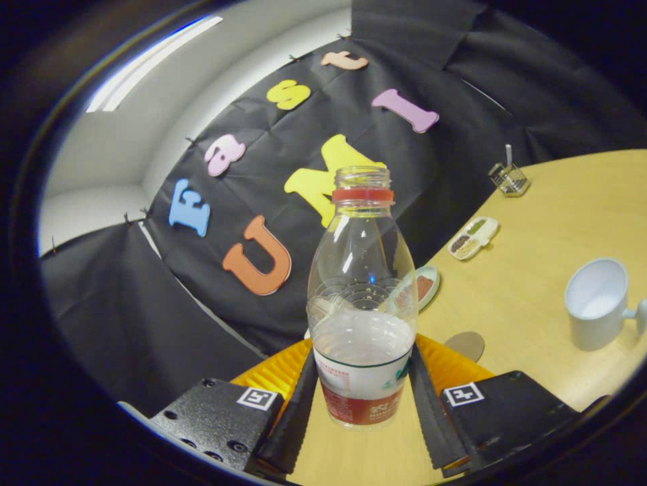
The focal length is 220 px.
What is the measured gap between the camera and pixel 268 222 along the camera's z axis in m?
0.893

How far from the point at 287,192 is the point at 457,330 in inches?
31.44

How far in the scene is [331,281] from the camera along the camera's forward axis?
3.84 inches

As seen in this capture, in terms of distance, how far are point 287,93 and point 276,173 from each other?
55.4 centimetres

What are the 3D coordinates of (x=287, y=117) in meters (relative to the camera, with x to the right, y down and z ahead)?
(-0.200, -0.687, 0.890)

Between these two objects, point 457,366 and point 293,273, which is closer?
point 457,366

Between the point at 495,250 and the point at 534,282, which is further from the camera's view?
the point at 495,250

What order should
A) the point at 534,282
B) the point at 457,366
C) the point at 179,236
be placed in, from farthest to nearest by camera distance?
the point at 179,236 > the point at 534,282 > the point at 457,366

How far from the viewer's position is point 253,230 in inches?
35.88

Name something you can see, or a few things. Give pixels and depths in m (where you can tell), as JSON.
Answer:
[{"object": "wire holder", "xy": [510, 179]}, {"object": "round brown coaster", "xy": [465, 345], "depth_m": 0.305}, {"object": "tabletop", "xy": [549, 203]}, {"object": "divided tray", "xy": [474, 237], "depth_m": 0.563}, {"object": "white cup", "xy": [598, 304]}, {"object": "bottle", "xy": [361, 297], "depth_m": 0.092}]

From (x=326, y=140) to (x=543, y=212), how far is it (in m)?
0.842

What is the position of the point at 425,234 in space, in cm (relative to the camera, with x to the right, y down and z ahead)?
(37.0, -3.8, 74.5)

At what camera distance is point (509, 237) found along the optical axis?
428 mm

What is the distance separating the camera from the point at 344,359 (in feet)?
0.303

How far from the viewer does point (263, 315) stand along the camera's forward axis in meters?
0.918

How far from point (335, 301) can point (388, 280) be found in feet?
0.085

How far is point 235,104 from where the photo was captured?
972mm

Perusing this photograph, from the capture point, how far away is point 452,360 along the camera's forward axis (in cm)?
8.4
